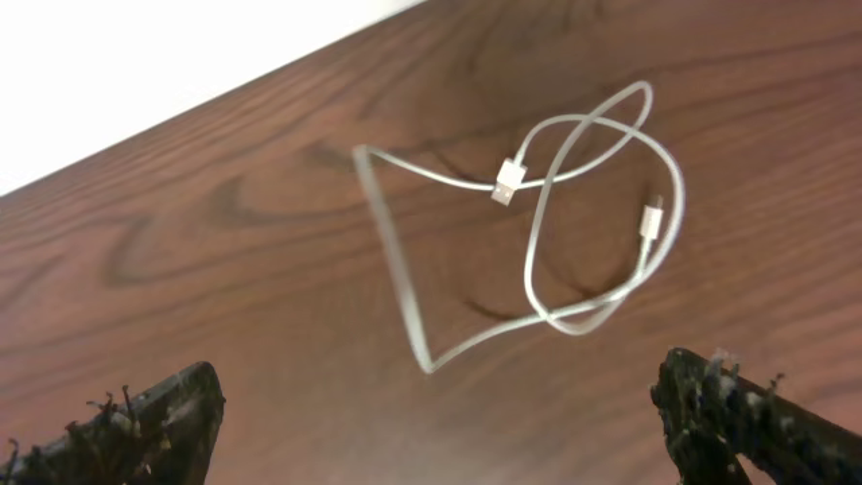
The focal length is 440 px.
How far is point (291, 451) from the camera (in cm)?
26.8
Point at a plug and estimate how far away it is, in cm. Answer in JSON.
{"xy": [509, 177], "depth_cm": 26.5}
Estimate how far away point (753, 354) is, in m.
0.232
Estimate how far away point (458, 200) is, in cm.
27.3
